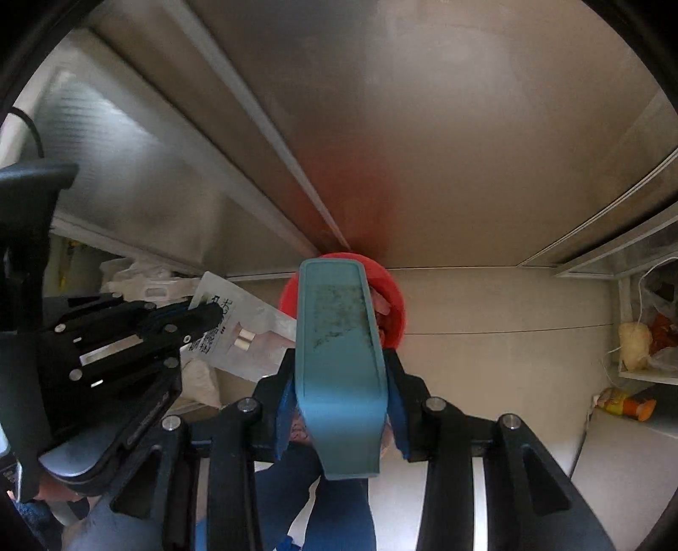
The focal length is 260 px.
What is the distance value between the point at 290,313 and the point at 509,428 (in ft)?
1.557

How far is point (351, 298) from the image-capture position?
0.115m

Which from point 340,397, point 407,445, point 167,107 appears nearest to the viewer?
point 407,445

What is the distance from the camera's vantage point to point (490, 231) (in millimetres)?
362

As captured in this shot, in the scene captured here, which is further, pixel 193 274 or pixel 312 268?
pixel 193 274

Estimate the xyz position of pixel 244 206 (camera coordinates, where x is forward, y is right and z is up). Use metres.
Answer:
(0.282, -0.117, 0.097)

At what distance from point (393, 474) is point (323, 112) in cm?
71.8

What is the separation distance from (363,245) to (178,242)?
13.26 inches

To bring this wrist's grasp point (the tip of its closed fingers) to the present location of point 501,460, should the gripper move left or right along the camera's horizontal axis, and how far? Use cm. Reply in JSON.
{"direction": "right", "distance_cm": 4.3}

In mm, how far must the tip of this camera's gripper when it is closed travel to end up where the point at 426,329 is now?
478

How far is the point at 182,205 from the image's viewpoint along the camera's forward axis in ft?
0.869

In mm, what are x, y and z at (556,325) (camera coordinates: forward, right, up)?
(495, 556, -98)

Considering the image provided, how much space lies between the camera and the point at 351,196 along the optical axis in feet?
0.941

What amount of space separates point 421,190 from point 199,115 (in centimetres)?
23.4

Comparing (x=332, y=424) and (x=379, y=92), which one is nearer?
(x=332, y=424)

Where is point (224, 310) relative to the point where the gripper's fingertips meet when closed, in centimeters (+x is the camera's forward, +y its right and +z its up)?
(3.6, -8.2, 2.1)

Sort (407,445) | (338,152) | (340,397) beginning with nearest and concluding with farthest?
(407,445) < (340,397) < (338,152)

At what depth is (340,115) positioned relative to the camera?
0.155 m

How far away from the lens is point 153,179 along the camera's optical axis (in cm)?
19.5

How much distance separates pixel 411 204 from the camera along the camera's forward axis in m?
0.299

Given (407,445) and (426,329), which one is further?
(426,329)

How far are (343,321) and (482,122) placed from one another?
17.7 centimetres

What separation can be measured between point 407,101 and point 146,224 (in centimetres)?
38.2

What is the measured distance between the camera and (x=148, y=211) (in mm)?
263

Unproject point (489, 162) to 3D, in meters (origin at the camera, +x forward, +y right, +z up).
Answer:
(0.196, 0.140, 0.119)

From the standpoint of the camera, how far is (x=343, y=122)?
163 millimetres

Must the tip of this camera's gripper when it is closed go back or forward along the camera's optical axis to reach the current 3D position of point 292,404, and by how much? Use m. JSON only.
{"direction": "back", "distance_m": 0.038}
